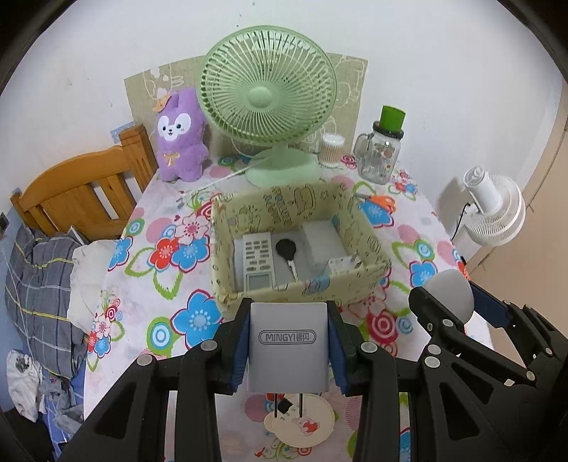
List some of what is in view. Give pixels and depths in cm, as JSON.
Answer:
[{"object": "green fan", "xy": [266, 89], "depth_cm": 23.8}, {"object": "fabric box", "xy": [302, 284], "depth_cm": 20.7}, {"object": "grey charger", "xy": [287, 347], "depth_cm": 9.0}]

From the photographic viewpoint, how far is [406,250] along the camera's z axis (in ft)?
1.177

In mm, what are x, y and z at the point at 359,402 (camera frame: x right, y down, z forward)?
(91, 194, 213)

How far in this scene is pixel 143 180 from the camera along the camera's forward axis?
510 mm

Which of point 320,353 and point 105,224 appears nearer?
point 320,353

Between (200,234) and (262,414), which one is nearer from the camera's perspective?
(262,414)

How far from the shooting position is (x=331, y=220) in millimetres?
354

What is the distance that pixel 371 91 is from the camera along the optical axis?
1.355 feet

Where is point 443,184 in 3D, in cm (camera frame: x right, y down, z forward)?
(60.7, -24.8, 65.5)

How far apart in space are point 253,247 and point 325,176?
271mm

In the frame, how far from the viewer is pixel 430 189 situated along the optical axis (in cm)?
67.7

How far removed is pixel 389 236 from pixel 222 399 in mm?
380

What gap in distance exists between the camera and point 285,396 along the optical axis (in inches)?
8.43

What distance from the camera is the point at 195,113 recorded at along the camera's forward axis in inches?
14.95

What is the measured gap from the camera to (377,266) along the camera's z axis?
0.223 meters

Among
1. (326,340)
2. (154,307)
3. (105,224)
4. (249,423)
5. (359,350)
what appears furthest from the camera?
(105,224)

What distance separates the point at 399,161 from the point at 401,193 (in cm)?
20.6

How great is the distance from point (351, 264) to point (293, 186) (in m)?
0.133
